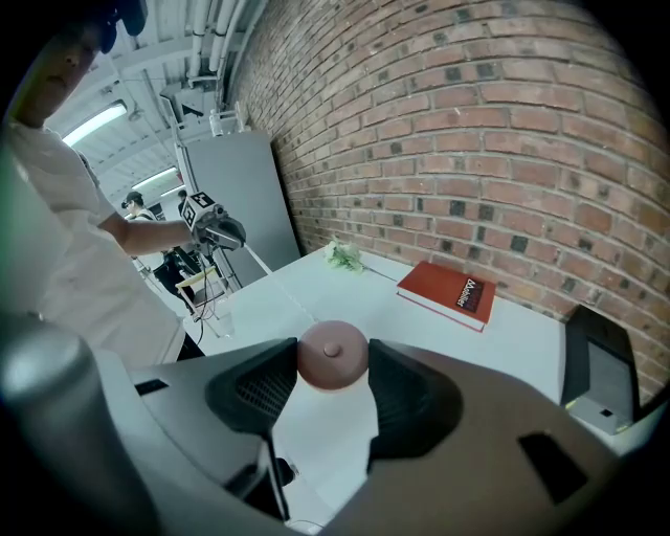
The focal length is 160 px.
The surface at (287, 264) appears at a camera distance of 118.2 centimeters.
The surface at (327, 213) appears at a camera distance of 83.6 centimeters.
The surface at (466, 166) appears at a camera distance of 29.0 centimeters.
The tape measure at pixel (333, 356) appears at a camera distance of 9.1 centimeters.
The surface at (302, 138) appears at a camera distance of 69.5 centimeters.
